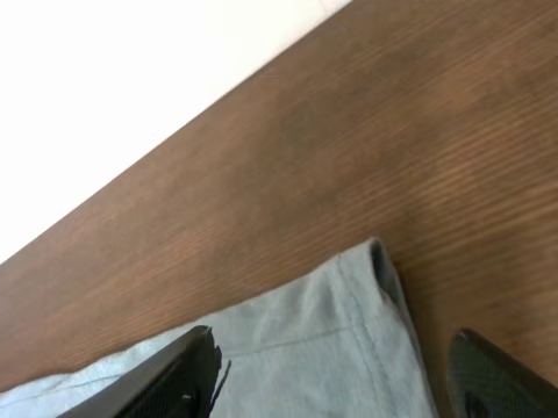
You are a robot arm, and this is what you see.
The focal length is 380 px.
> Check whether the end effector's approach axis comes within 2 centimeters of the cloth seen at (x=317, y=341). Write 1 for yes and 0 for no.
0
